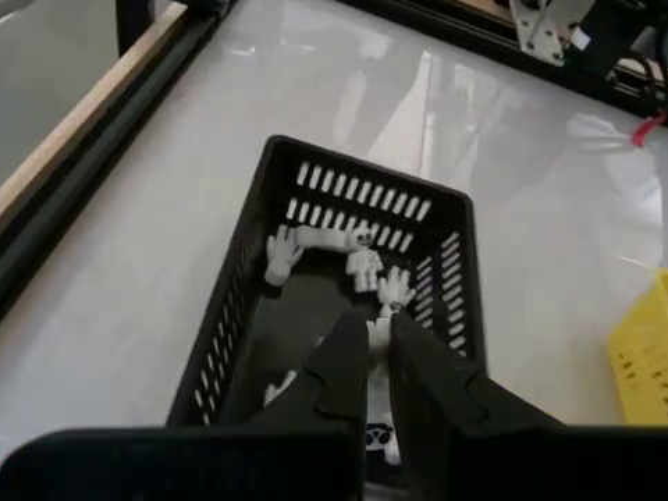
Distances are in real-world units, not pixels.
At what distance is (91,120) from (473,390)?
272 millimetres

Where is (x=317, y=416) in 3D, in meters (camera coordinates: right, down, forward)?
(-0.002, 0.022, 0.060)

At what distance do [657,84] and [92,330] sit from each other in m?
0.622

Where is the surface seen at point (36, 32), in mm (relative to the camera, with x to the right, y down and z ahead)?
(-1096, -804, 1661)

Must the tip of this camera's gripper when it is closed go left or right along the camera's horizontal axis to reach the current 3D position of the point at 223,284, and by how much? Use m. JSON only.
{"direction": "left", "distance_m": 0.053}

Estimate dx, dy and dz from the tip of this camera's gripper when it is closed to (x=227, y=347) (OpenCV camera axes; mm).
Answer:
(-56, 21, 83)

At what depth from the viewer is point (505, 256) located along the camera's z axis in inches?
11.99

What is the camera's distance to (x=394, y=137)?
0.352 m

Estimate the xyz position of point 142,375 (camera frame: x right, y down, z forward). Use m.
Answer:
(-0.084, 0.055, 0.197)

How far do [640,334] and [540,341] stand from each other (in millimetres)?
52

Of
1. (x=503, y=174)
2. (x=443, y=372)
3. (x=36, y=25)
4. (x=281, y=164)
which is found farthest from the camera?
(x=36, y=25)

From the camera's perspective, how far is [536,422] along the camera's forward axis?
0.196ft

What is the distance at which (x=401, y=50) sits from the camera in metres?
0.443

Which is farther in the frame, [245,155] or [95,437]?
[245,155]

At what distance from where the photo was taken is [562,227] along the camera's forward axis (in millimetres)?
341

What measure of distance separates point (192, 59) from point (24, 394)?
264 millimetres

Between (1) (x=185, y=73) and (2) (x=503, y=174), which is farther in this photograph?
(2) (x=503, y=174)

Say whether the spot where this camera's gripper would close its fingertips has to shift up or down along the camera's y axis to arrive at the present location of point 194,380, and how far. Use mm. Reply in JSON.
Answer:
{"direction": "down", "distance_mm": 23}

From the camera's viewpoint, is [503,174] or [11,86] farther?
[11,86]

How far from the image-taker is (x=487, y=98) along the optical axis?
0.430 meters

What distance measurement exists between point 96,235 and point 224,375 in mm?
105

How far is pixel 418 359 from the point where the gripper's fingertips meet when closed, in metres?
0.030

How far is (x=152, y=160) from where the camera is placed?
0.891 ft

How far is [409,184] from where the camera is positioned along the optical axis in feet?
0.787

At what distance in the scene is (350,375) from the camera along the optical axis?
0.241 ft

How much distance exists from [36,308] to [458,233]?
0.673 feet

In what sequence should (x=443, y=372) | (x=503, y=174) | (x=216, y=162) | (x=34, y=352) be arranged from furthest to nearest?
1. (x=503, y=174)
2. (x=216, y=162)
3. (x=34, y=352)
4. (x=443, y=372)
